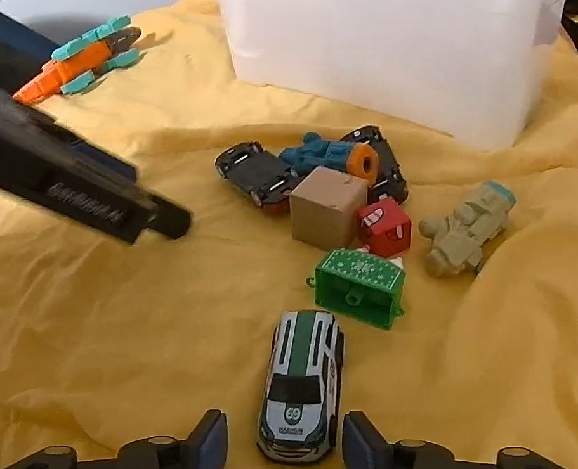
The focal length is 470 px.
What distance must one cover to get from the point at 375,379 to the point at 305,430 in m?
0.041

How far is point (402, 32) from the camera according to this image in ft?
0.893

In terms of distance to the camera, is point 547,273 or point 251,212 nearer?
point 547,273

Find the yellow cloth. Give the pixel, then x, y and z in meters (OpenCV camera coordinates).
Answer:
(37, 328), at (-0.128, 0.044, 0.212)

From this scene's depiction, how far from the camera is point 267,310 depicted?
211mm

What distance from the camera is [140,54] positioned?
1.549ft

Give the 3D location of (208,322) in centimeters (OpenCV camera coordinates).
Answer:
(-3.6, 3.9, 20.9)

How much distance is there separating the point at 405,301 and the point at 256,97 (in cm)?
22.6

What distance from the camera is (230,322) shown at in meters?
0.208

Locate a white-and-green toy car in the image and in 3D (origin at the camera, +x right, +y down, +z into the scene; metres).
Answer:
[302, 385], at (0.005, 0.053, 0.161)

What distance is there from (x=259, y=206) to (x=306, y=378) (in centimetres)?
11.8

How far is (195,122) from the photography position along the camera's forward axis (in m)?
0.347

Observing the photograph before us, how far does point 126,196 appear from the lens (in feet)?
0.610

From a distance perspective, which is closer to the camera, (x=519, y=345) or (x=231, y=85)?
(x=519, y=345)

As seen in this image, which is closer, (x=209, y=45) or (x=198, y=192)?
(x=198, y=192)

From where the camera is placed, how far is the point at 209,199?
0.905ft

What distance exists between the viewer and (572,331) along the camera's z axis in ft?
0.574

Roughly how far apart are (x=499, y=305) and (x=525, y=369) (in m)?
0.033

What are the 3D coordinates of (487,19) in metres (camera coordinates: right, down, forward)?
(0.109, -0.125, 0.231)
